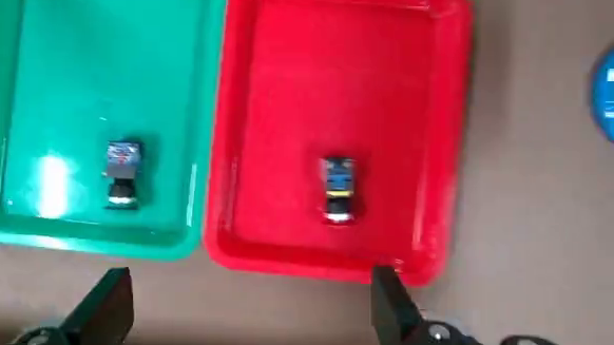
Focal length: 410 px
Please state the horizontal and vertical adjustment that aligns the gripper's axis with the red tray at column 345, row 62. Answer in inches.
right 3.3, up 3.5
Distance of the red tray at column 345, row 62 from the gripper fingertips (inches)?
13.6
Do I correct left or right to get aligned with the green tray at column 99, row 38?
left
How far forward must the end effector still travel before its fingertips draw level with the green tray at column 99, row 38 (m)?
0.323
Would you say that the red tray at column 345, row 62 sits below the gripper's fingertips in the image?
no
